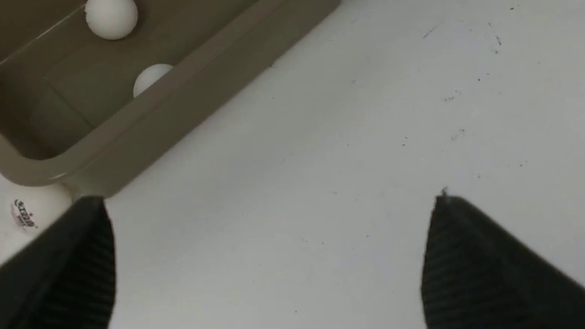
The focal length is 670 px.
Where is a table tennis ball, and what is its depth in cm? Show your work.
Pixel: (111, 10)
Opposite edges: (85, 14), (137, 14)
Size in pixels = 137 - 85 = 52 px
Physical size ≈ 4.0 cm
Distance = focal length * physical size / size in pixels = 670 * 4.0 / 52 = 51.5 cm
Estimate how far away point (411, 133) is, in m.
0.457
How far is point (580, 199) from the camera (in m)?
0.415
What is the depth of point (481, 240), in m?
0.097
